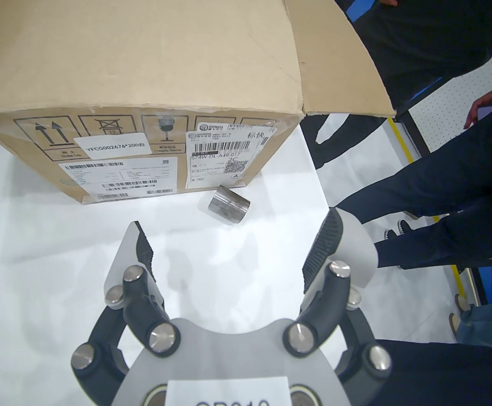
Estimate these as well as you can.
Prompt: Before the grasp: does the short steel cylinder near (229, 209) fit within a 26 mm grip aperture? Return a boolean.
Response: false

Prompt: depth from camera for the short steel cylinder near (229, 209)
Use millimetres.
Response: 251

